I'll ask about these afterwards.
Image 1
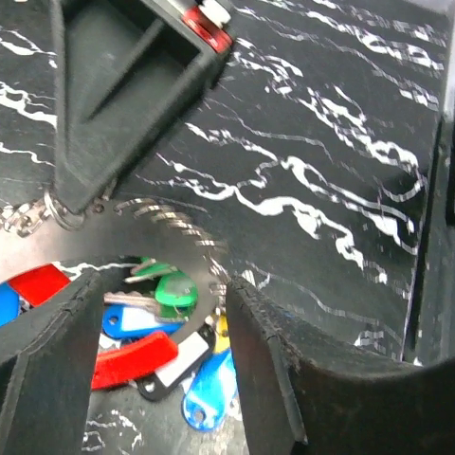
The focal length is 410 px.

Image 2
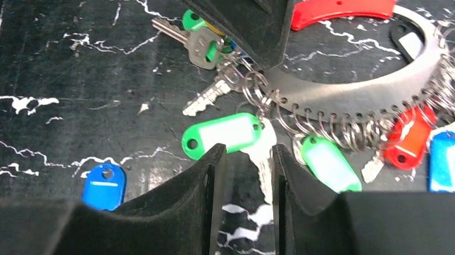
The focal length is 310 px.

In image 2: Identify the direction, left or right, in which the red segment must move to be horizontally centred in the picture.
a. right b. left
b.
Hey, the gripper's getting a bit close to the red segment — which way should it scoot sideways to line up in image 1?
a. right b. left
b.
